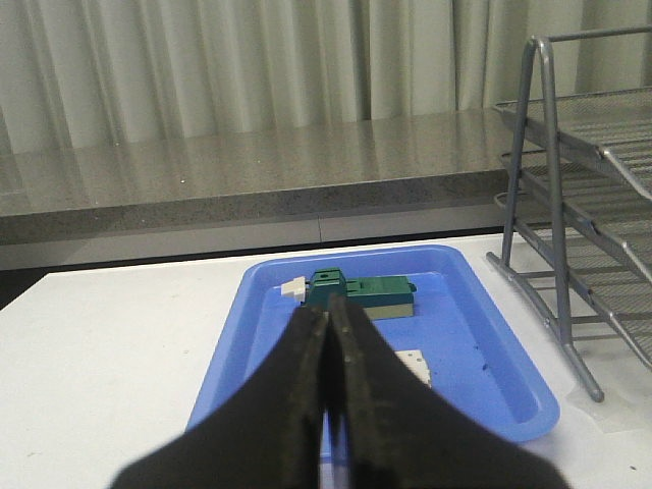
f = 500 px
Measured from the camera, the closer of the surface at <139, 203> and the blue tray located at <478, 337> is the blue tray located at <478, 337>.
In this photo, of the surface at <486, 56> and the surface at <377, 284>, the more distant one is the surface at <486, 56>.
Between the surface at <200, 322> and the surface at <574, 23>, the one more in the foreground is the surface at <200, 322>.
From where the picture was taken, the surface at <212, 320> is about 577 mm away.
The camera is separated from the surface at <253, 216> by 734 mm.
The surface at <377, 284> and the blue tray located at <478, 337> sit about 120 mm from each other.
